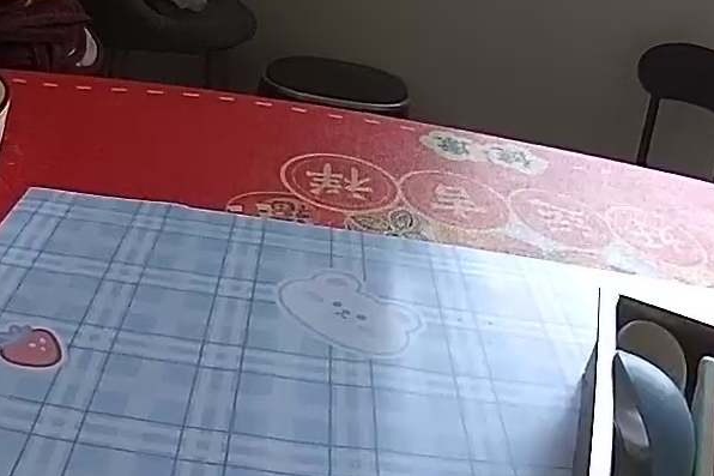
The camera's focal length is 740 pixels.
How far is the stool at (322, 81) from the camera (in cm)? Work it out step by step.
True size ≈ 22.5 cm
Edge pixels: (264, 70), (408, 97)
Size in the image = sqrt((408 - 264)^2 + (97 - 70)^2) = 147 px
Depth = focal length * true size / size in the image = 740 * 22.5 / 147 = 113.3 cm
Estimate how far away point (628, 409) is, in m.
0.225
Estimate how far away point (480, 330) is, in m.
0.329
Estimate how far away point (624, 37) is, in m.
1.204
